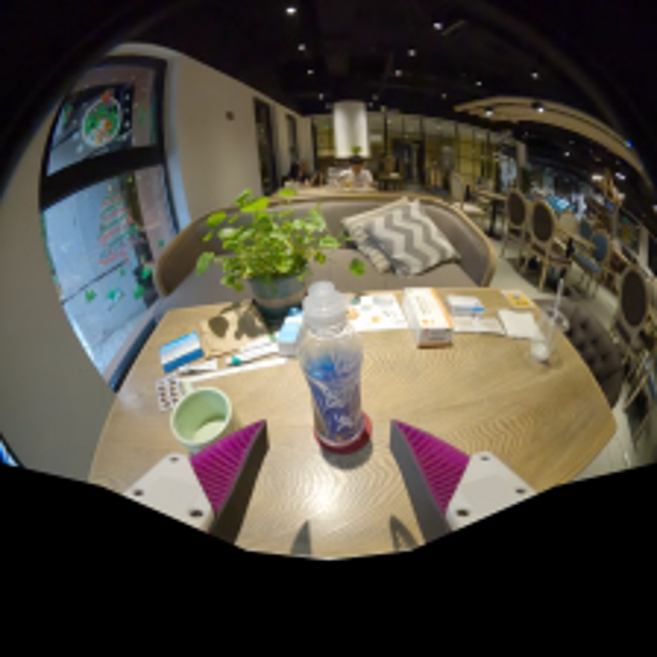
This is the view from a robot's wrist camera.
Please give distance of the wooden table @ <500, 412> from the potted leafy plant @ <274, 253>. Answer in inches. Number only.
20.6
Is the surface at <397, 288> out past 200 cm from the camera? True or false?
false
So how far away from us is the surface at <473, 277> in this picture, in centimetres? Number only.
119.5
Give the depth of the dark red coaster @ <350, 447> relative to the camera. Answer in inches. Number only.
13.3
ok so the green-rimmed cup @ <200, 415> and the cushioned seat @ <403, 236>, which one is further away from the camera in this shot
cushioned seat
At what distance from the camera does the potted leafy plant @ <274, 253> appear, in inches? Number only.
19.3
